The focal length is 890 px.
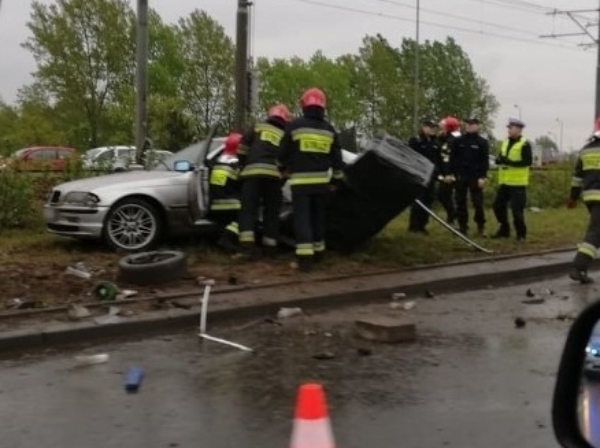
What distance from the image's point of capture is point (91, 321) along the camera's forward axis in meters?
7.84

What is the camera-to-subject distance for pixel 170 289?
9.25 meters

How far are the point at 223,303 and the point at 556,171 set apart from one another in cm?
1618

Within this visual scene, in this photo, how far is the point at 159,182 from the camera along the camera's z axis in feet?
36.5

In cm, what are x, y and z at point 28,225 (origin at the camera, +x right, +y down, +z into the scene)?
(-390, 2, 1295)

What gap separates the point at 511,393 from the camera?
19.0 ft

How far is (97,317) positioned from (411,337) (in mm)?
2800

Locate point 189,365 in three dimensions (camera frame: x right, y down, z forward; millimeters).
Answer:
(-829, 1061, 6728)

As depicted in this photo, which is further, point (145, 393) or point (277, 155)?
point (277, 155)

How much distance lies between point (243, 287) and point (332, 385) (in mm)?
3445

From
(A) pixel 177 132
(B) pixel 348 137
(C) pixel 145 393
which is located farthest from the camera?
(A) pixel 177 132

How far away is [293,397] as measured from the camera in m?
5.76

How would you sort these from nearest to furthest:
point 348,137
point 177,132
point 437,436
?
point 437,436 → point 348,137 → point 177,132

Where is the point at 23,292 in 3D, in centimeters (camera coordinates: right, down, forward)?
(-269, 67, 879)

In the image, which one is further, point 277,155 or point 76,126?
point 76,126

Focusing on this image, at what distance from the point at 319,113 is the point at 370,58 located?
50370 mm

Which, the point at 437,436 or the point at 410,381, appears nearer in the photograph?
the point at 437,436

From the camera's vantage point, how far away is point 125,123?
3745cm

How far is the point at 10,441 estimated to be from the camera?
493 centimetres

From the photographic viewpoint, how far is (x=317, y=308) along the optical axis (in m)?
8.95

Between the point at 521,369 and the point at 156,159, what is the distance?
772cm

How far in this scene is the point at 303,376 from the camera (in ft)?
20.8

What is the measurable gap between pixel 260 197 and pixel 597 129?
4021 mm
